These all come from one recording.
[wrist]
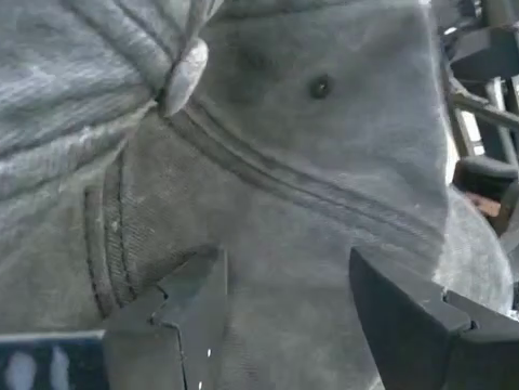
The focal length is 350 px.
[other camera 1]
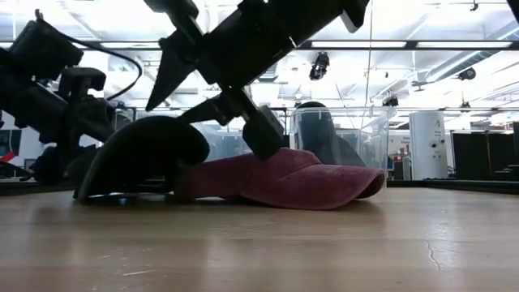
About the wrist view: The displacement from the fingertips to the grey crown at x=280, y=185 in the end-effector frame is 0 cm left, 2 cm up and 3 cm forward.
